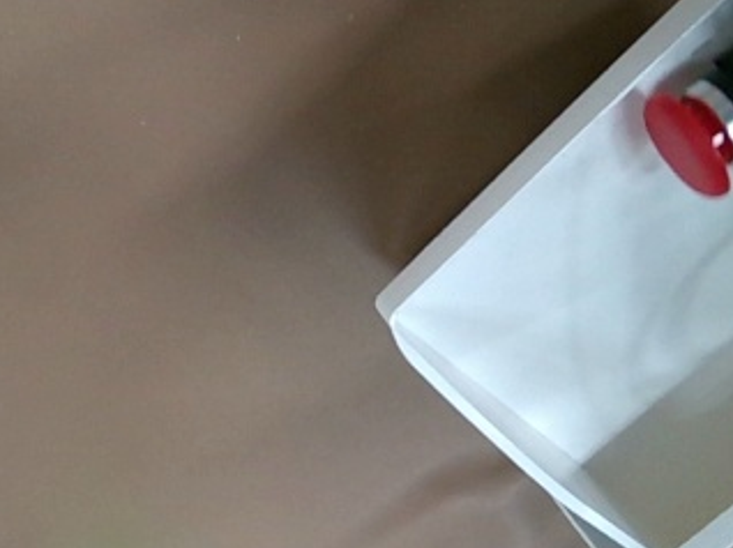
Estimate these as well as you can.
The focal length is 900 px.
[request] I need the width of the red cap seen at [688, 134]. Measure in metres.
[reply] 0.02 metres
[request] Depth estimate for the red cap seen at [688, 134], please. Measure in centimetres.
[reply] 29 centimetres
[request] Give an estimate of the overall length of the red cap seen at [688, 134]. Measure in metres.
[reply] 0.04 metres
